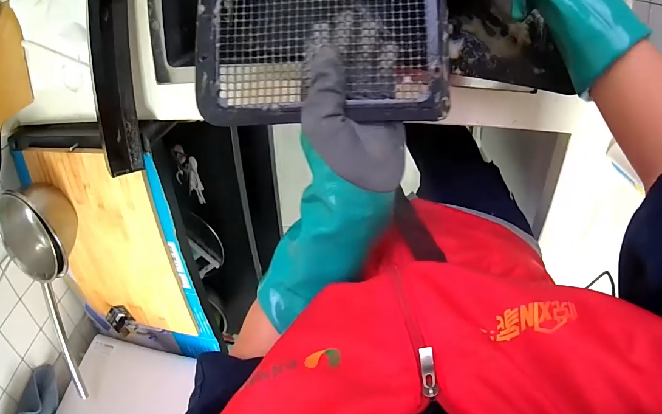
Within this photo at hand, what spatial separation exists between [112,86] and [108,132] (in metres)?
0.07

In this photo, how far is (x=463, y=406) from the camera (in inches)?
6.74

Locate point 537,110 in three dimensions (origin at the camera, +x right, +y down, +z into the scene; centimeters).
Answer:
(31.2, -14.1, 49.0)

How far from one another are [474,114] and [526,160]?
39.8 centimetres

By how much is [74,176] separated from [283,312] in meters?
0.50

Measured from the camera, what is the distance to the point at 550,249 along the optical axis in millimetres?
659

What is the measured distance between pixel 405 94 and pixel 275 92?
131 mm

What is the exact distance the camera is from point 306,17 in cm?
34.8

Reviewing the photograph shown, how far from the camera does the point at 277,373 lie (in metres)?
0.24

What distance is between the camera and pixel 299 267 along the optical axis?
0.35 meters

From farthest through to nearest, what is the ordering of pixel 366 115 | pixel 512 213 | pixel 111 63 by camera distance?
pixel 512 213, pixel 111 63, pixel 366 115

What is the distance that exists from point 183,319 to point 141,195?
0.32 meters

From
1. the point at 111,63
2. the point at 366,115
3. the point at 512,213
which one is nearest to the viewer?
the point at 366,115

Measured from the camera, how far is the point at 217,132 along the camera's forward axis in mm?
926

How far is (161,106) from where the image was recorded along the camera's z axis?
1.798 ft

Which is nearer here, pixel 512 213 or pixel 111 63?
pixel 111 63

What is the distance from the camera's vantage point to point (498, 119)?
1.675ft

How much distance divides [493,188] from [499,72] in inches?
12.88

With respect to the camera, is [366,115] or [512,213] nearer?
[366,115]

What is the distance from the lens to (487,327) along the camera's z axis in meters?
0.23

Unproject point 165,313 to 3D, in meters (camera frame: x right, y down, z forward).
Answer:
(-0.364, 0.241, 0.747)

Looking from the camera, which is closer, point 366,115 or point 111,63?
point 366,115

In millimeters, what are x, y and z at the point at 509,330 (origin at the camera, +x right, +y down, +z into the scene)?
(116, 85, 220)
